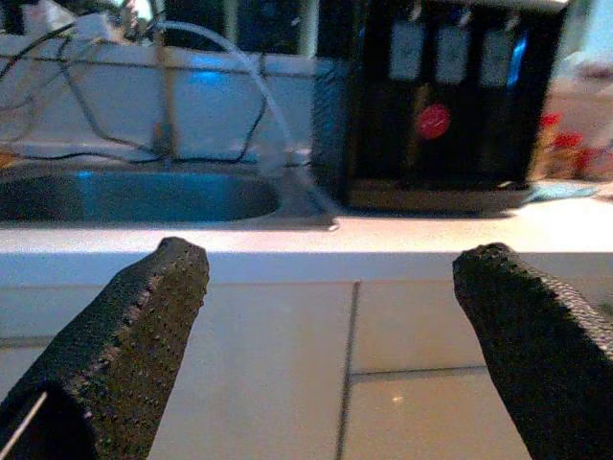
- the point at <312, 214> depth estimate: 50.8cm
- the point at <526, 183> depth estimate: 57.0cm
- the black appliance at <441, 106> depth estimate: 53.4cm
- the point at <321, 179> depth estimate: 64.5cm
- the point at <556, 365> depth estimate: 6.6cm
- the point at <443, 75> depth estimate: 51.7cm
